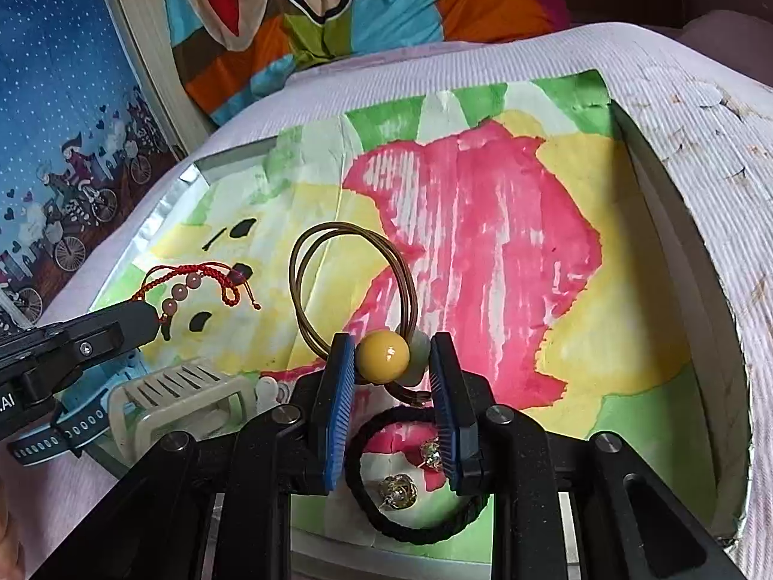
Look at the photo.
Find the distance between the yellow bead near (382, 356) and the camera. 111 millimetres
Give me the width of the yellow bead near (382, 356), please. 18 millimetres
